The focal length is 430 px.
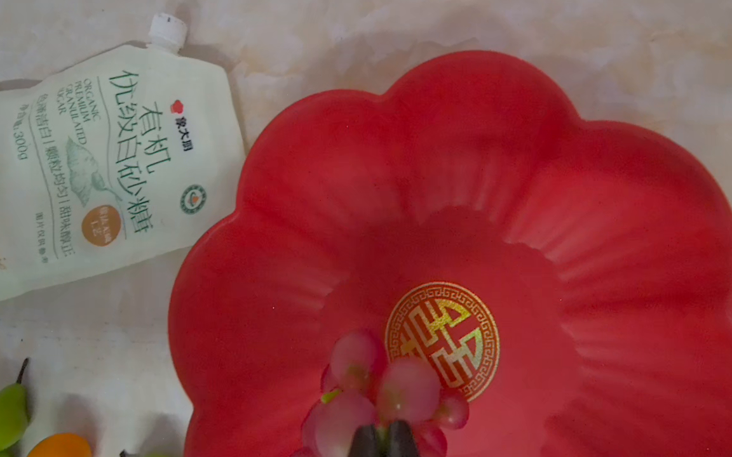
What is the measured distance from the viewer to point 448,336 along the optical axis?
0.743 feet

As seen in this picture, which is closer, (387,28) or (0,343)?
(387,28)

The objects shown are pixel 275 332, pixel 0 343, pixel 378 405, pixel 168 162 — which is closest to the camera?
pixel 378 405

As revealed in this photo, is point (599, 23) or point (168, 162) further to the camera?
point (168, 162)

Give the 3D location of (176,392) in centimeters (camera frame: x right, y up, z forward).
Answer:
(-11.2, -9.1, 26.7)

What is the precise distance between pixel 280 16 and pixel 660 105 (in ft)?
0.73

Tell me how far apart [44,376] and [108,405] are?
0.168ft

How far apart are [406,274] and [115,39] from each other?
251 millimetres

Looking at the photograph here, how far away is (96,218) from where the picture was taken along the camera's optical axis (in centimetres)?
28.2

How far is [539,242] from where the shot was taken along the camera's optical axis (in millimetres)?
215

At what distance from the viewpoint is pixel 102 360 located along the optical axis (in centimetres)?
28.1

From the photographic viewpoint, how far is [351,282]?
24.2 cm

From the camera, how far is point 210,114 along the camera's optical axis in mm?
262

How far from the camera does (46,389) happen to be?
0.952 feet

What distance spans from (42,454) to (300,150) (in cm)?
22.1

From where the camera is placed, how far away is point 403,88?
19.2 centimetres

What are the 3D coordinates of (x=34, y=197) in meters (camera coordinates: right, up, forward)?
(-0.214, 0.020, 0.286)

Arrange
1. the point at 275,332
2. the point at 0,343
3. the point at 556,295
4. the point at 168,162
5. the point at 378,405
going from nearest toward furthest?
the point at 378,405 → the point at 556,295 → the point at 275,332 → the point at 168,162 → the point at 0,343

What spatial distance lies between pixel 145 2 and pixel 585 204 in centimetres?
30.3

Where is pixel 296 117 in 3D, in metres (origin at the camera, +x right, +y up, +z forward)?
(-0.033, 0.050, 0.203)

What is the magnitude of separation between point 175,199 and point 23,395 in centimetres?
15.5

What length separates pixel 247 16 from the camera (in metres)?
0.27
